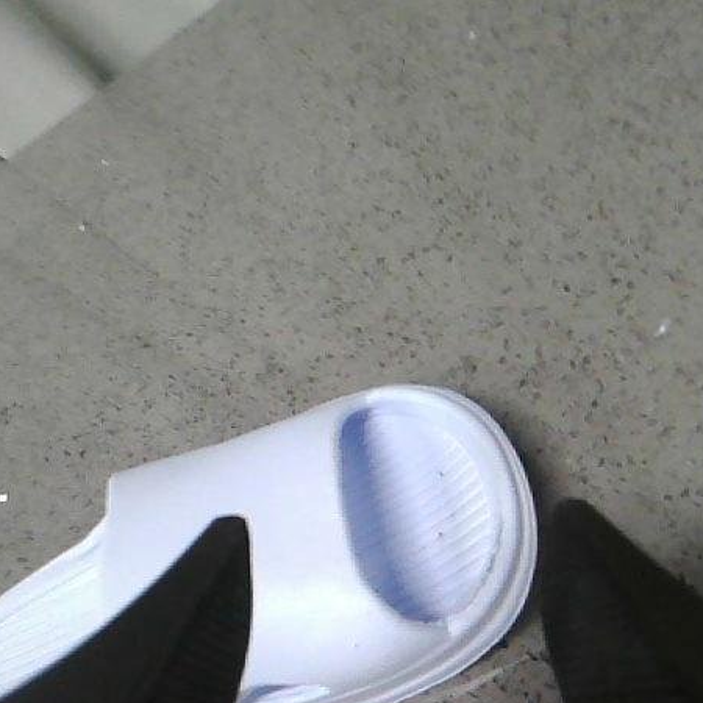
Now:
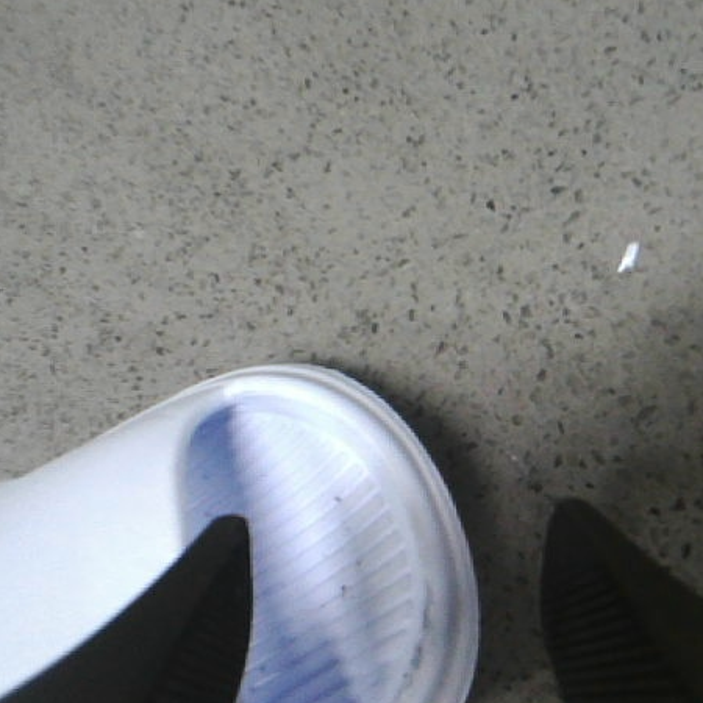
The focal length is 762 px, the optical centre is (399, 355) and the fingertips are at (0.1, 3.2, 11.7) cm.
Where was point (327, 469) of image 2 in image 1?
[435, 453]
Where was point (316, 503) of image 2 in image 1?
[425, 477]
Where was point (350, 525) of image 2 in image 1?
[448, 491]
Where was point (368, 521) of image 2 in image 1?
[461, 486]
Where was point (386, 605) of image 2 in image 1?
[470, 541]
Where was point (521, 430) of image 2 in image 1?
[576, 440]
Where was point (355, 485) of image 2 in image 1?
[455, 462]
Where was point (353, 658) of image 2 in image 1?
[445, 579]
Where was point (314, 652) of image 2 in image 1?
[417, 579]
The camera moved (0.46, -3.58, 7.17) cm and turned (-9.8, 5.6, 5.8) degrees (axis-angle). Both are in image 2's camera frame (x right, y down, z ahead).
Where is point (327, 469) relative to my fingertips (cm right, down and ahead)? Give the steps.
In image 1: (435, 453)
Lens distortion: small
Corrected for the turn = (435, 453) rotated by (9.8, -5.6, -5.8) degrees = (363, 322)
Disparity in y = 322 − 469 = -147 px
Pixels from centre = 322 − 355 = -33 px
Depth = (focal length × move down − pixels from centre × move ahead) ÷ disparity = (762 × (-3.58) − (-33) × 7.17) ÷ (-147) = (-2727.96 − (-236.61)) ÷ (-147) = -2491.35 ÷ (-147) = 16.9 cm
Right of the camera = (x − centre x) × depth ÷ focal length = (327 − 399) × 16.9 ÷ 762 = -1.6 cm
Down from the camera = (y − centre y) × depth ÷ focal length = (469 − 355) × 16.9 ÷ 762 = 2.5 cm
From the fingertips = (right, down, depth) − fingertips = (-1.6, 2.5, 16.9) − (0.1, 3.2, 11.7) = (-1.7, -0.7, 5.2) cm
Would the fingertips close on that exact spot? no
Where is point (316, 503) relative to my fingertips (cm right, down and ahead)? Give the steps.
In image 1: (425, 477)
Lens distortion: small
Corrected for the turn = (425, 477) rotated by (9.8, -5.6, -5.8) degrees = (356, 346)
Disparity in y = 346 − 503 = -157 px
Pixels from centre = 346 − 355 = -9 px
Depth = (focal length × move down − pixels from centre × move ahead) ÷ disparity = (762 × (-3.58) − (-9) × 7.17) ÷ (-157) = (-2727.96 − (-64.53)) ÷ (-157) = -2663.43 ÷ (-157) = 17.0 cm
Right of the camera = (x − centre x) × depth ÷ focal length = (316 − 399) × 17.0 ÷ 762 = -1.9 cm
Down from the camera = (y − centre y) × depth ÷ focal length = (503 − 355) × 17.0 ÷ 762 = 3.3 cm
From the fingertips = (right, down, depth) − fingertips = (-1.9, 3.3, 17.0) − (0.1, 3.2, 11.7) = (-2.0, 0.1, 5.3) cm
Would the fingertips close on that exact spot? no
